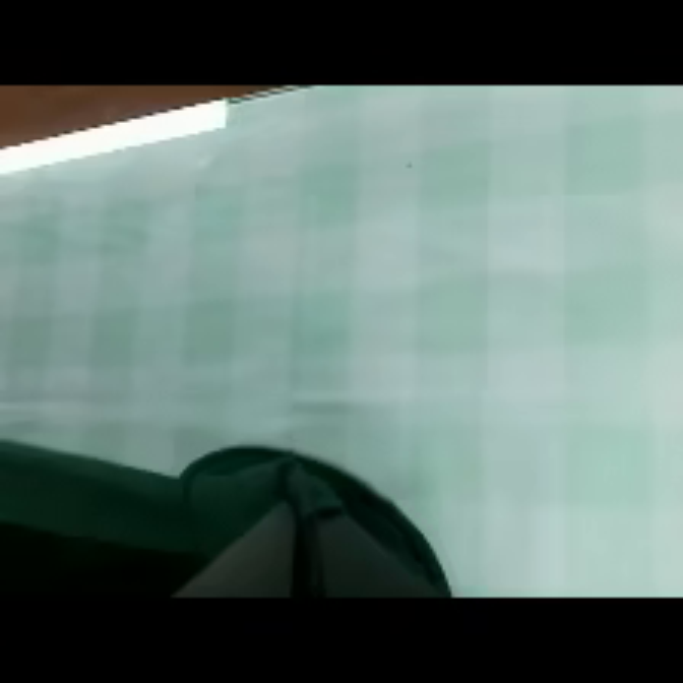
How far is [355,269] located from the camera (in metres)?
0.431

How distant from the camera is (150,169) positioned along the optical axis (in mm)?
515

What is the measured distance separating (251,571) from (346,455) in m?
0.273

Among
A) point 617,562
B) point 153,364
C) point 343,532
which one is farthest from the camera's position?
point 153,364

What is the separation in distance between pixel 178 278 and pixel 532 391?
0.819ft

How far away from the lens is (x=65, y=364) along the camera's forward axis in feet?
1.695

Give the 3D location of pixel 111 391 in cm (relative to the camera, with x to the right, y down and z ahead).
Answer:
(-13.1, 0.9, 49.5)

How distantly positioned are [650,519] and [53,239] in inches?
17.76

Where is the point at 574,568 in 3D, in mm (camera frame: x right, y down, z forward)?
(137, 93, 345)

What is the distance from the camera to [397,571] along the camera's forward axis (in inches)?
5.59

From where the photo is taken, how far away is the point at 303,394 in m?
0.430

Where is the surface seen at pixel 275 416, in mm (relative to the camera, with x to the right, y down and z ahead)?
(-13, 23, 436)

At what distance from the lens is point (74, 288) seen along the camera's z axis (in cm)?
52.7

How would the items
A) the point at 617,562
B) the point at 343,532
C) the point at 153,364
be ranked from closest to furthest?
the point at 343,532
the point at 617,562
the point at 153,364

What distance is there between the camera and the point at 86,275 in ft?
1.718

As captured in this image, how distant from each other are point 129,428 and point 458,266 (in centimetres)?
24.4

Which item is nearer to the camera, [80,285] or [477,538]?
[477,538]

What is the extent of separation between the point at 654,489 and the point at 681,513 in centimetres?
1.6

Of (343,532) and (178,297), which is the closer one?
(343,532)

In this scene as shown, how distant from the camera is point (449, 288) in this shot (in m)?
0.403

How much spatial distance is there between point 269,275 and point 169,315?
0.263 ft

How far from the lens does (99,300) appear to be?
1.690 ft
